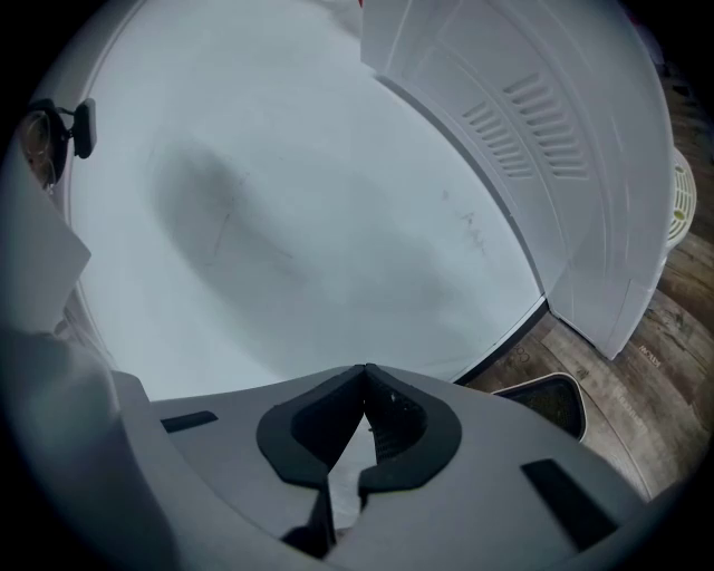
<question>Tell me how far it is between the surface at (505, 310) and the surface at (257, 216). Report lengths in centimeters. Round it. Digits only.</question>
<answer>65</answer>
<question>what is distance of the surface at (270, 171) to the camera
Report lengths in centimeters. Round it. Digits only.</question>
<answer>24</answer>
<question>Is the surface at (267, 347) farther from the camera than the surface at (469, 264), or is it the other way around?</question>
<answer>surface at (267, 347)</answer>
<question>distance camera the surface at (257, 216)
Report lengths in centimeters. Round it. Digits only.</question>
<answer>27</answer>
<question>What's the camera's distance to the surface at (505, 310), in centimeters? Round it. Digits only.</question>
<answer>39</answer>
<question>Compute the norm of the vector from the surface at (494, 311) to the surface at (432, 327). Report lengths in centimeters. Round it. Digits only.</question>
<answer>19</answer>
<question>How far into the scene is the surface at (432, 327), counting from the camera, in centimeters? Round it. Digits only.</question>
<answer>40</answer>
